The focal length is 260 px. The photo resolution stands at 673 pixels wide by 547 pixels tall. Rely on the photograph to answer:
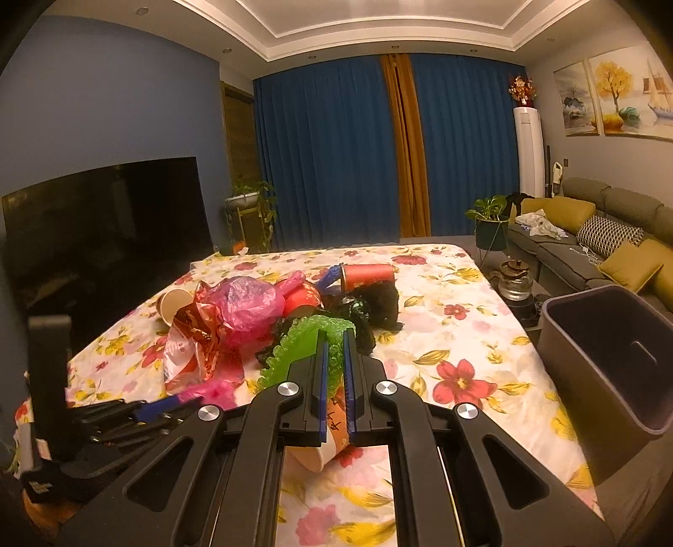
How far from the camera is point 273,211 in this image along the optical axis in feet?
7.516

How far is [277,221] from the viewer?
331.8 centimetres

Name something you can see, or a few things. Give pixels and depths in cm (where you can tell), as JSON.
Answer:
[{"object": "paper cup", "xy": [324, 446]}, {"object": "television", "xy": [105, 236]}, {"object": "sofa", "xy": [562, 259]}, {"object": "green foam net", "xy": [303, 341]}, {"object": "dark bin", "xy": [610, 362]}, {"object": "kettle", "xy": [515, 282], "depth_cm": 76.7}]

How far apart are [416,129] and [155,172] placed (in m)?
2.728

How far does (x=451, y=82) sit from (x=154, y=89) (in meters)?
3.110

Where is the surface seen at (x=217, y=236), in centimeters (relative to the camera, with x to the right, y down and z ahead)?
(-101.5, -34.8, 208.2)

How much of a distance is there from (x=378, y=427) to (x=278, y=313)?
26.8cm

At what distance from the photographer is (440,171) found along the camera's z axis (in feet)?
9.076

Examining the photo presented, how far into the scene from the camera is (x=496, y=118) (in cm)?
232.3

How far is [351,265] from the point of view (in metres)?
0.423

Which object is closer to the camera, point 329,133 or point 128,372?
point 128,372

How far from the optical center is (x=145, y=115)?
1.142m

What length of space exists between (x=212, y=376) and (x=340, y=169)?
3.061 m

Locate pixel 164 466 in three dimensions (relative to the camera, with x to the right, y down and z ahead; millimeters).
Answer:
(-45, 50, 44)

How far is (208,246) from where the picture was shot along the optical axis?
1.799m

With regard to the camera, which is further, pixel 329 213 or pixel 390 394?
pixel 329 213

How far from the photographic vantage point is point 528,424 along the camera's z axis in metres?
0.161

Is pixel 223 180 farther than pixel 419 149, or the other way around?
pixel 419 149
